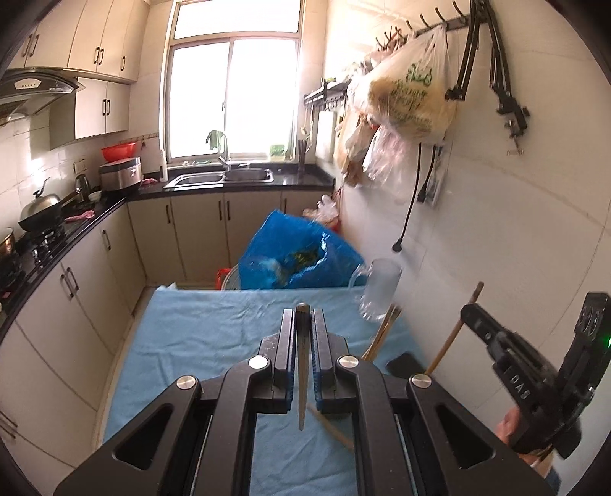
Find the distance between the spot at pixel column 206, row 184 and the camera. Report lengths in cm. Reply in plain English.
In camera coordinates, the spot at pixel column 206, row 184 has a depth of 137.5 centimetres.
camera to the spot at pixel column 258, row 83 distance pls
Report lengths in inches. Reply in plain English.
The spot at pixel column 258, row 83 is at a depth of 60.5 inches.
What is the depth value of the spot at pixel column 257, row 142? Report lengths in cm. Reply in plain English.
The spot at pixel column 257, row 142 appears at a camera distance of 181.1 centimetres.
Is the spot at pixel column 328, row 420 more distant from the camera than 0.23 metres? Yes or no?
Yes
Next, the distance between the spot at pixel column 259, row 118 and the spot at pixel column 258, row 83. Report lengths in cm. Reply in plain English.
A straight line from the spot at pixel column 259, row 118 to the spot at pixel column 258, row 83 would be 32.4 centimetres long.
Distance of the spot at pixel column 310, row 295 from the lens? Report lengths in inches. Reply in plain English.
The spot at pixel column 310, row 295 appears at a camera distance of 25.9 inches.
